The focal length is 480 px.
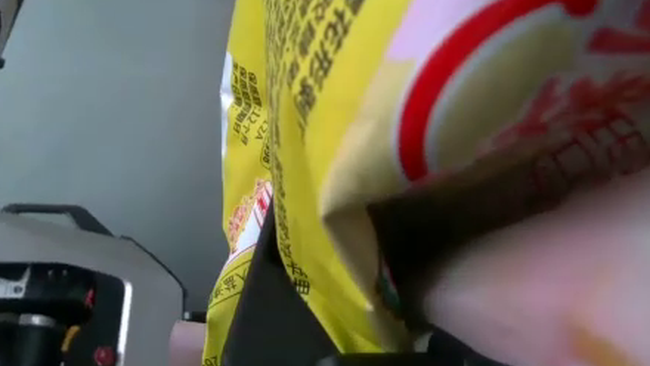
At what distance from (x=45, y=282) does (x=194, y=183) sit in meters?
0.498

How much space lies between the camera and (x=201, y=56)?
153.8cm

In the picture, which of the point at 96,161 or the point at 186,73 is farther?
the point at 186,73

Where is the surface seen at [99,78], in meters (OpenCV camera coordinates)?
(-0.642, -0.297, 1.341)

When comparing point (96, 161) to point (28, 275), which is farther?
point (96, 161)

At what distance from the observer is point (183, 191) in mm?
1238

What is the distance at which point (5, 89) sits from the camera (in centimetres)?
121.1

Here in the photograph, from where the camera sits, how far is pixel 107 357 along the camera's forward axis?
0.775 m

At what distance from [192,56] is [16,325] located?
3.236 feet

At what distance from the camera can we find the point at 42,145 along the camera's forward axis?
3.818ft

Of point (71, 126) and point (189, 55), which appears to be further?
point (189, 55)

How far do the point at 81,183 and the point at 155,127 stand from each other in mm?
257

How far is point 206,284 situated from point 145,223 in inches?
8.21

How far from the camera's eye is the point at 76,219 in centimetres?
91.4

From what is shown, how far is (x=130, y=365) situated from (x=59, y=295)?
17.1 cm

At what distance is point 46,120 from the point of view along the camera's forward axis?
47.54 inches

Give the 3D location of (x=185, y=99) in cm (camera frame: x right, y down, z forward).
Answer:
(-41.4, -24.9, 141.3)

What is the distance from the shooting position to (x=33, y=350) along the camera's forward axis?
0.759 metres

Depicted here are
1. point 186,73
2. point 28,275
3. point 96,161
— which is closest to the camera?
point 28,275

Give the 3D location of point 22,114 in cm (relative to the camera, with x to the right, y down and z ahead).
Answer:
(-76.7, -17.4, 119.2)

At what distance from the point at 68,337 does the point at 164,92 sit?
79.8 centimetres

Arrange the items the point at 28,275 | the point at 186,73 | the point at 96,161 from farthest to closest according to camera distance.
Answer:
the point at 186,73, the point at 96,161, the point at 28,275

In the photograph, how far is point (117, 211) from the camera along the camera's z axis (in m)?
1.143
